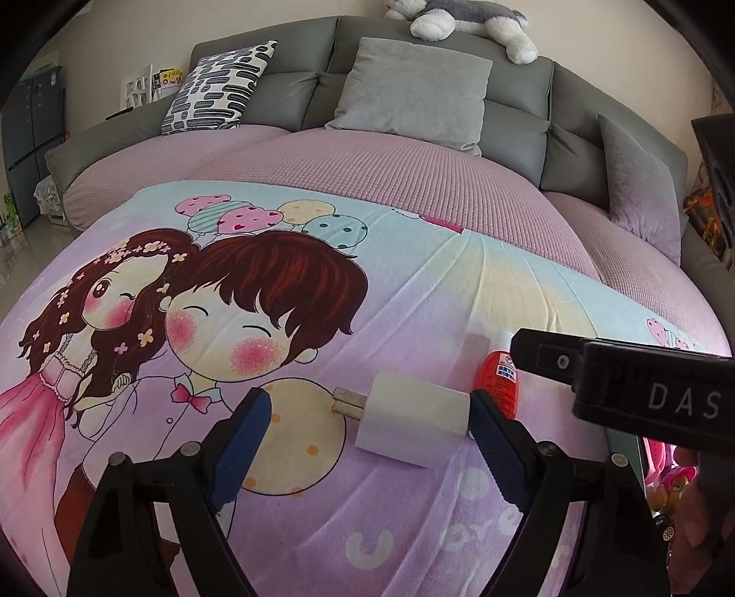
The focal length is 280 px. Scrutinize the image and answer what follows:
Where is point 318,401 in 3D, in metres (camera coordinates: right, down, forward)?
(-0.025, 0.044, 0.139)

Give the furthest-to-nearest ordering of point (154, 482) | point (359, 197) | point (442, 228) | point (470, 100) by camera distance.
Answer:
point (470, 100)
point (359, 197)
point (442, 228)
point (154, 482)

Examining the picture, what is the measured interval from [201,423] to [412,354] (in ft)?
0.408

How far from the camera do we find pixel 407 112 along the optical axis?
56.0 centimetres

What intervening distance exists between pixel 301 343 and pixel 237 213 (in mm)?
173

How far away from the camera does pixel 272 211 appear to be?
0.845 feet

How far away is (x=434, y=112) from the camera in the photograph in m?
0.554

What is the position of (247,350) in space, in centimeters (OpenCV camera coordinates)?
(-6.8, 2.0, 15.1)

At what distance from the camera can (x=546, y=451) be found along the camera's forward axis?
63mm

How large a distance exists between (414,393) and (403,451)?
0.028m

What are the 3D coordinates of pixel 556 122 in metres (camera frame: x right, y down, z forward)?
(0.640, -0.649, 0.614)

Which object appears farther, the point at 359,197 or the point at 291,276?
the point at 359,197

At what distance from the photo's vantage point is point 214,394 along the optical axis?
13.3cm

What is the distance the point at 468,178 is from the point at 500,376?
0.416 m

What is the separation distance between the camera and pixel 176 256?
0.191 metres

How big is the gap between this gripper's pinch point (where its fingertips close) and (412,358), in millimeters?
42

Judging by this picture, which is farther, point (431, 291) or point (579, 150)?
point (579, 150)

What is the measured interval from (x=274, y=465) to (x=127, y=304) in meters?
0.160

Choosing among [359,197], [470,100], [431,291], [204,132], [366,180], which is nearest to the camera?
[431,291]

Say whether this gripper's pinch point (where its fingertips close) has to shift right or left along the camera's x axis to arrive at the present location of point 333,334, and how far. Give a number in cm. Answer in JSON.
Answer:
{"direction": "left", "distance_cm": 1.9}

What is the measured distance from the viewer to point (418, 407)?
0.342 feet

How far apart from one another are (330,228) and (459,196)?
0.232m

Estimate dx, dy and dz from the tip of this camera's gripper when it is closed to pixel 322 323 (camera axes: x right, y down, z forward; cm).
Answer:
(-2.6, -3.0, 3.8)

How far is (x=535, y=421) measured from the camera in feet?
0.458

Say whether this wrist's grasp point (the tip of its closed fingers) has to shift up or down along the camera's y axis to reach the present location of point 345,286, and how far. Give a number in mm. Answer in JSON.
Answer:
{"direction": "up", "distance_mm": 55}

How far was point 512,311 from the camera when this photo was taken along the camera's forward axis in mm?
201

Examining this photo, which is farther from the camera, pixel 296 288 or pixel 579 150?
pixel 579 150
